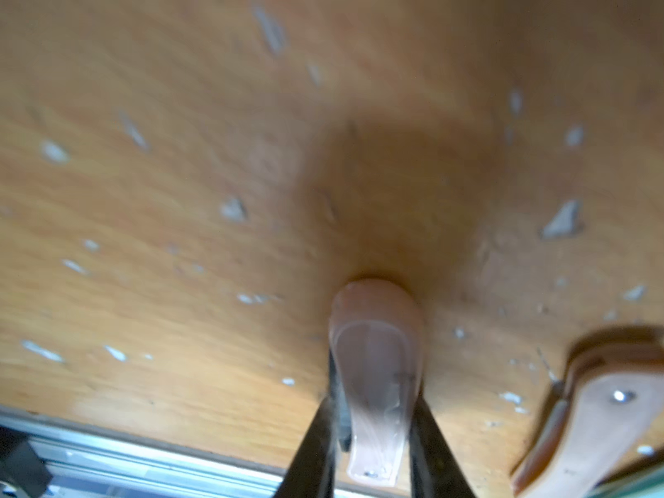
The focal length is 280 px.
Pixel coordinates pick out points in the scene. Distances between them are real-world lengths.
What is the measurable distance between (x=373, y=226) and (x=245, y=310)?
4.2 cm

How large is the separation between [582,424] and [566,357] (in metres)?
0.023

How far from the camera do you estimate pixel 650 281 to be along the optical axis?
0.171ft

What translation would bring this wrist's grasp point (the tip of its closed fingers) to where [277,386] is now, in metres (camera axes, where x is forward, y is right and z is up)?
(0.003, -0.030, 0.007)

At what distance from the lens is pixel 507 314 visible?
63 millimetres

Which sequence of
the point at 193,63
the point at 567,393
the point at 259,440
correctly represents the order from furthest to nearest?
the point at 259,440 → the point at 567,393 → the point at 193,63

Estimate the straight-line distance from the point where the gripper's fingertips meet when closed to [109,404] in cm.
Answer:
10.2

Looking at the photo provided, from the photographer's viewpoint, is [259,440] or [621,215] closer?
[621,215]

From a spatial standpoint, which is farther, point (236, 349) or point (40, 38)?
point (236, 349)

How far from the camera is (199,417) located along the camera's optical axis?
0.387 ft

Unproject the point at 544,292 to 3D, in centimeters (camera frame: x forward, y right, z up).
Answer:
(5.8, 4.9, -0.9)

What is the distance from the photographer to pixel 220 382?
0.329 ft

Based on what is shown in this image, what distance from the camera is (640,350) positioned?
0.062 m

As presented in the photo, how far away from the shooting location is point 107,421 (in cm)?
13.1

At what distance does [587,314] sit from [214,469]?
0.560 feet

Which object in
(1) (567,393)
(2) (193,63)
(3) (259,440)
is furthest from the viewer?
(3) (259,440)

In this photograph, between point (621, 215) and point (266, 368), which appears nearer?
point (621, 215)

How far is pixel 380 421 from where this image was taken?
0.077 m

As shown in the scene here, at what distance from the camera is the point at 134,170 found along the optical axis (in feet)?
0.190

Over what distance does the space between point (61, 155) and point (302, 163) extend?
0.149 feet

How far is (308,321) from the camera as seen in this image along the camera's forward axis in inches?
2.97

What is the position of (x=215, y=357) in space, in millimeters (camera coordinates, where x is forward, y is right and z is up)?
(92, -35, -32)

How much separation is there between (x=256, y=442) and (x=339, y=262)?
0.105 metres

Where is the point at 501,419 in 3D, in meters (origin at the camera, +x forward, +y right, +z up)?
(0.091, 0.060, -0.056)

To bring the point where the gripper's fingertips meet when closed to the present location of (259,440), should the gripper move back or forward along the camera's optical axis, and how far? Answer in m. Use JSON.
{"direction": "forward", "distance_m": 0.031}

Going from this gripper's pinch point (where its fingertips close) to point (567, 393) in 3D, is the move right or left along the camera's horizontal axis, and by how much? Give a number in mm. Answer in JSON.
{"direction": "right", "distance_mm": 58}

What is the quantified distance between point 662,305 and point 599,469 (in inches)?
2.67
